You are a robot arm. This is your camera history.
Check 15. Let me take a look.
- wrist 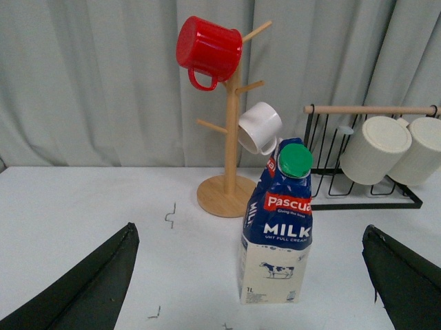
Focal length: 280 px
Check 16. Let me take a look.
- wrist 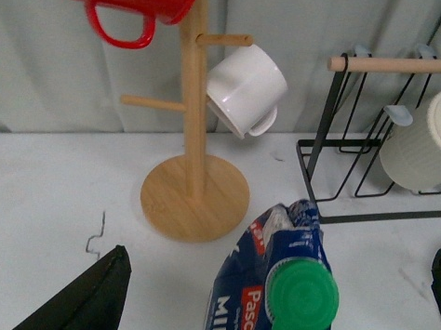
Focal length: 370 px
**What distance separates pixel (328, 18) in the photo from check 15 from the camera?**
450 mm or so.

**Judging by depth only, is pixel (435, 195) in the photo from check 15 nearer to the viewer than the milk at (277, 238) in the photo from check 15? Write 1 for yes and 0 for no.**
0

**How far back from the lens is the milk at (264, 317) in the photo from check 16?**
It's about 156 mm away.

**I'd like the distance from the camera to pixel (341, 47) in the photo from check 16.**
Estimated at 402 mm.

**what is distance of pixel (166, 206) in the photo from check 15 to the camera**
That's 512 mm.

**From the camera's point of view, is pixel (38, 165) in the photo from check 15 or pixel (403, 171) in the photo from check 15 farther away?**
Pixel (38, 165) in the photo from check 15 is the more distant one.

